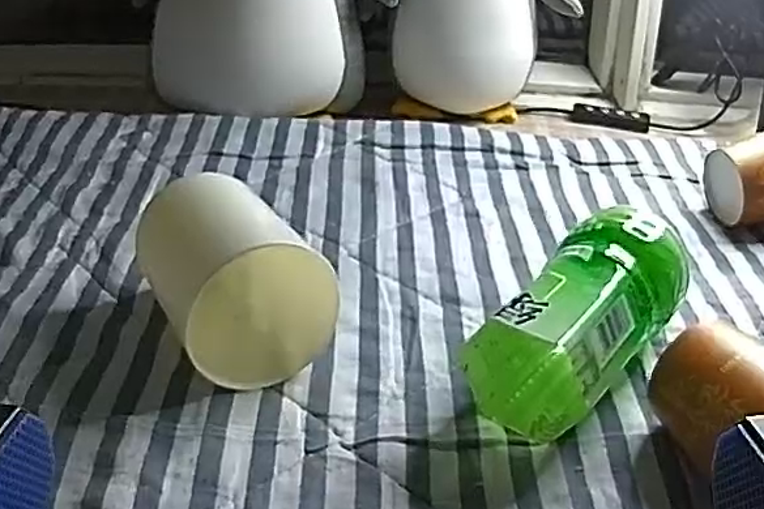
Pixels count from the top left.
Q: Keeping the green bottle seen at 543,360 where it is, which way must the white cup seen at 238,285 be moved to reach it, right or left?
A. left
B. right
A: B. right
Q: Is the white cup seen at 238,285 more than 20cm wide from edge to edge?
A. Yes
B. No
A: B. No
